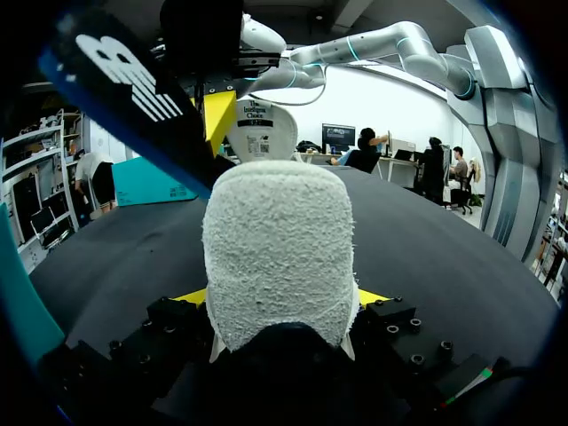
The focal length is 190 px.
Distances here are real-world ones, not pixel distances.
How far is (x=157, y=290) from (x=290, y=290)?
0.168 metres

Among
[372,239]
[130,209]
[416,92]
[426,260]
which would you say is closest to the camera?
[426,260]

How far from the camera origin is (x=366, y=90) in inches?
103.71

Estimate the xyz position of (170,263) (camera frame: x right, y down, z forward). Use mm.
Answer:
(-137, 56, 197)

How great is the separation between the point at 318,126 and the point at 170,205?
305.6 cm

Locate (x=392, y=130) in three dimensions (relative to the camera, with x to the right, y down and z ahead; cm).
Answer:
(214.5, -170.4, 290.0)

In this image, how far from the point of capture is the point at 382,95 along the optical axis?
8.686 ft

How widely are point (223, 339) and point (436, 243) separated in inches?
12.06

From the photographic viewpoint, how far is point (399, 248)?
21.9cm

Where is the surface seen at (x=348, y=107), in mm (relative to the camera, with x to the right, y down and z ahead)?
(1171, -1950, 2774)

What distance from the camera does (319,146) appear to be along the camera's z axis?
2.840 m

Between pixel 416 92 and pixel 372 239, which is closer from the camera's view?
pixel 372 239

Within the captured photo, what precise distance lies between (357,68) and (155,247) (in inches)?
154.80

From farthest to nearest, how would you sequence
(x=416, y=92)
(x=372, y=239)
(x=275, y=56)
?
(x=416, y=92) > (x=372, y=239) > (x=275, y=56)

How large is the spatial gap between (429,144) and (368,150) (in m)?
2.674

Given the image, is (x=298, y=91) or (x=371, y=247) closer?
(x=371, y=247)

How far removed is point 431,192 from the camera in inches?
91.52

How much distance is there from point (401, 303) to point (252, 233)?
2.77 inches

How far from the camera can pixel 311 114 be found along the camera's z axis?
2830 millimetres

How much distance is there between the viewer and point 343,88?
8.653ft

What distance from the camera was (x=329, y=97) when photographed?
2.711 m

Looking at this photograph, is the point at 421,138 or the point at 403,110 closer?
the point at 403,110

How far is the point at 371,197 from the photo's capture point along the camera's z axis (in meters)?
0.439
